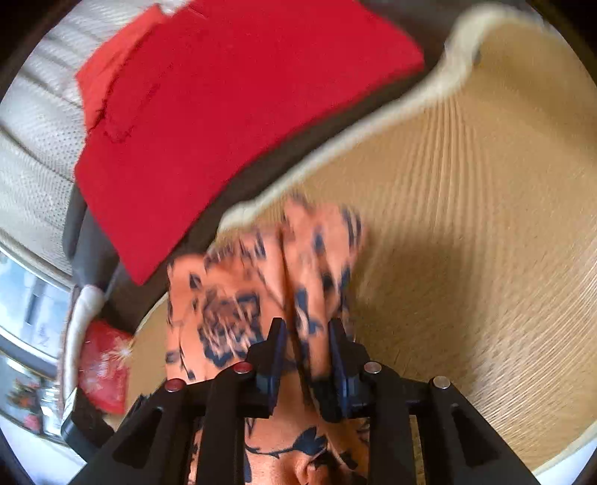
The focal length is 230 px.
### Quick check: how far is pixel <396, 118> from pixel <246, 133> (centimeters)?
~24.9cm

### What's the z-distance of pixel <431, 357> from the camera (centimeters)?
~13.2cm

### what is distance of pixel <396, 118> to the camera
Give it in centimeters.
~27.2cm

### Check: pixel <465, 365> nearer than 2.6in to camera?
no

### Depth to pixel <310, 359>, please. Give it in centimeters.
~10.9cm

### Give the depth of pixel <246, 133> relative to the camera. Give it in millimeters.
~341mm

